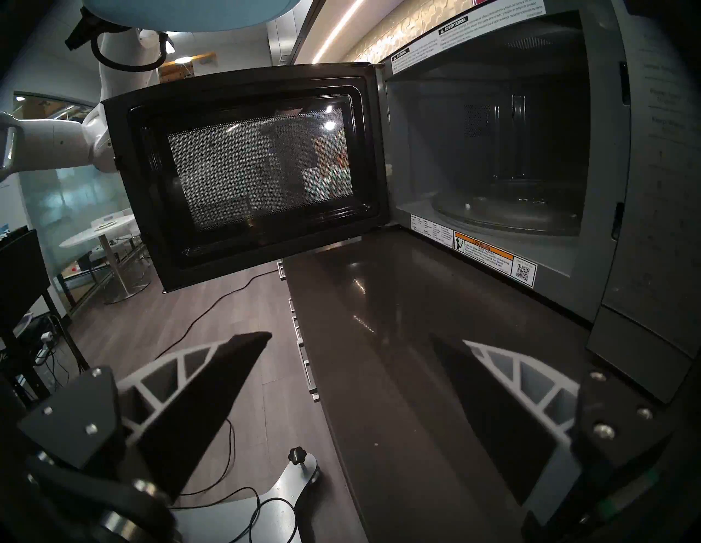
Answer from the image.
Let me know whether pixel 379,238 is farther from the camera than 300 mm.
yes
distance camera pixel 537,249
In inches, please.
10.7 in
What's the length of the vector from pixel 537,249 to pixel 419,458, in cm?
24.6 cm
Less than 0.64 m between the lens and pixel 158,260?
yes
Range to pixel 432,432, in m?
0.165 m
